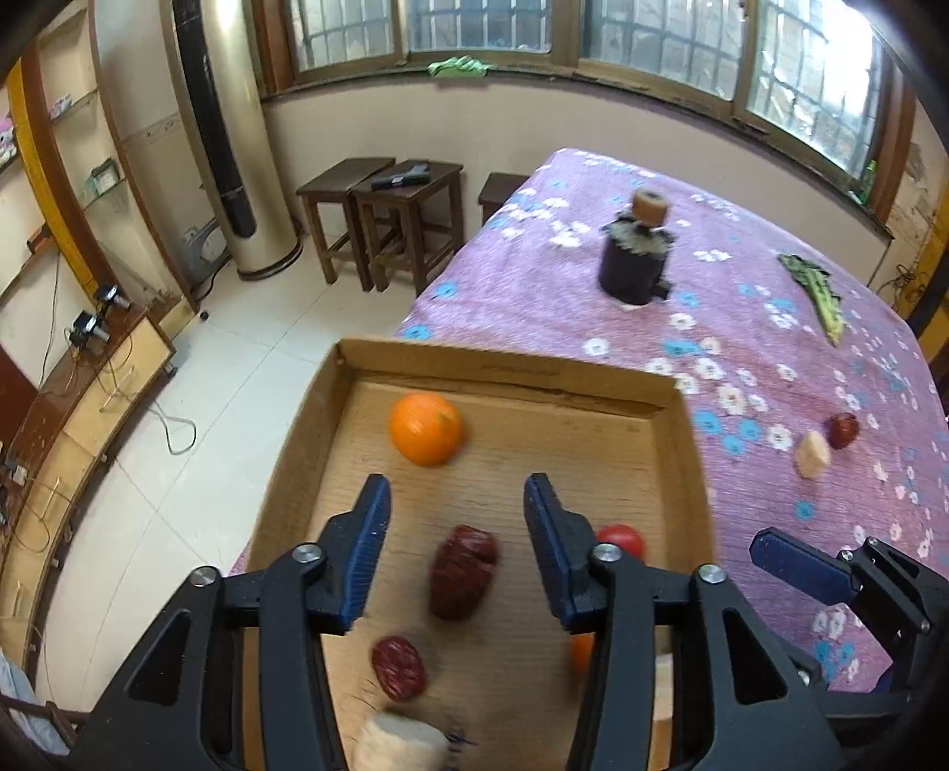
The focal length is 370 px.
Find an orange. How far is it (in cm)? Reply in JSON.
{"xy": [426, 429], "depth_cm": 17.1}
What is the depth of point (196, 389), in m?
1.213
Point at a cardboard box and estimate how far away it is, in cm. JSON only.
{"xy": [505, 365], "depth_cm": 19.8}
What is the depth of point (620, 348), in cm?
25.4
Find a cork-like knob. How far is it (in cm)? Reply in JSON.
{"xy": [649, 209], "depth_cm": 23.3}
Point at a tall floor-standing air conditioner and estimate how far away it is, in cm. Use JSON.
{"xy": [232, 142], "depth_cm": 105.4}
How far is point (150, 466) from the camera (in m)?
1.000
